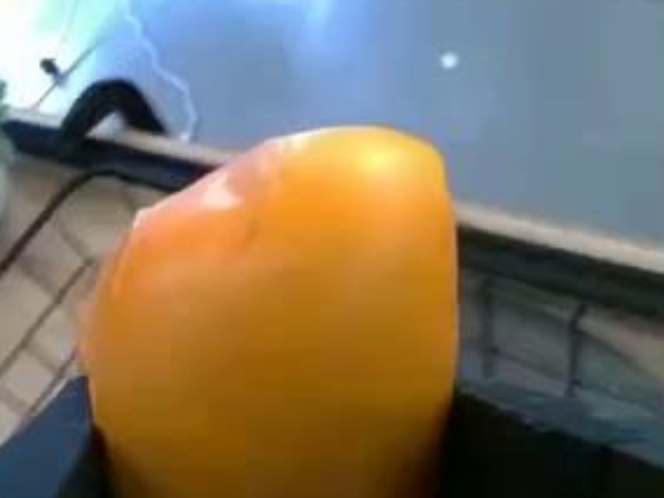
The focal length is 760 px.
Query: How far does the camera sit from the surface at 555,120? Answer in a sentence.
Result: Its depth is about 1.63 meters.
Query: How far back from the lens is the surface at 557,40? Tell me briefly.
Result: 1.77 meters, roughly.
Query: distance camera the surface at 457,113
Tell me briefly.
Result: Looks like 1.72 meters.
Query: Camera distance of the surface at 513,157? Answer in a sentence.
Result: It's roughly 1.60 meters from the lens.
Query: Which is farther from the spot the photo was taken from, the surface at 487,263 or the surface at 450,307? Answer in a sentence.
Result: I think the surface at 487,263.
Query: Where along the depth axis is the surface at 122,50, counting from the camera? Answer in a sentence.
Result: I'd estimate 2.25 meters.
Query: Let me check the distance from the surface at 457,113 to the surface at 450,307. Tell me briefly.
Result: Around 1.67 meters, point to point.
